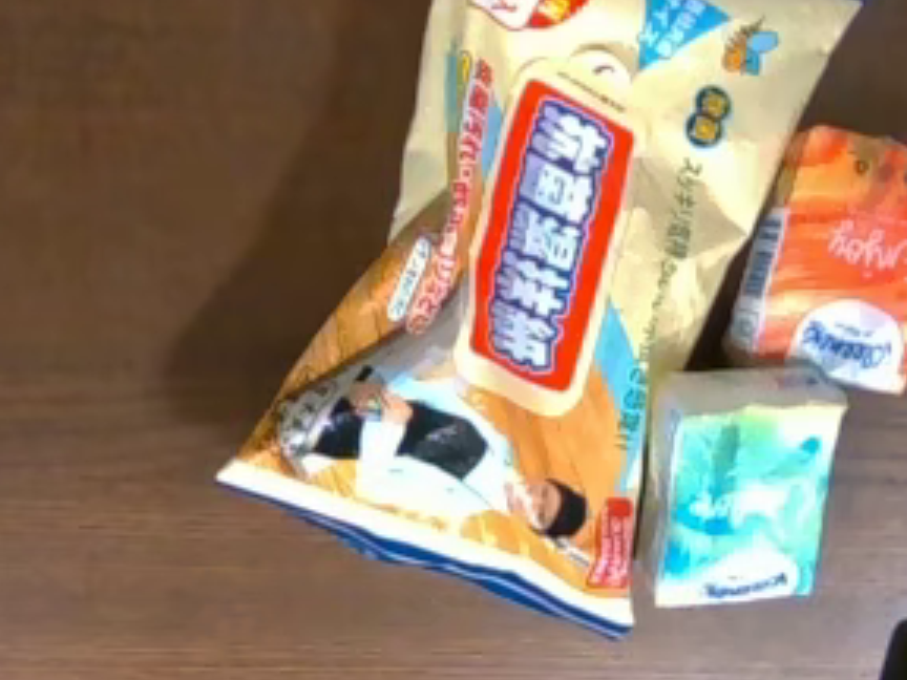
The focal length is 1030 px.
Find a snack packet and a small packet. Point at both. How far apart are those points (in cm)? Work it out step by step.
Snack packet: pixel (644, 11), depth ~ 30.1 cm
Small packet: pixel (867, 196), depth ~ 31.4 cm
Gap across the image ~ 9.0 cm
Depth gap = 31.4 - 30.1 = 1.3 cm
Total distance = sqrt(gap across the image**2 + depth gap**2) = sqrt(9.0**2 + 1.3**2) = 9.1 cm
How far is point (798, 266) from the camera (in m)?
0.32
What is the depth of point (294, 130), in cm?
32.5
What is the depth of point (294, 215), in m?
0.33
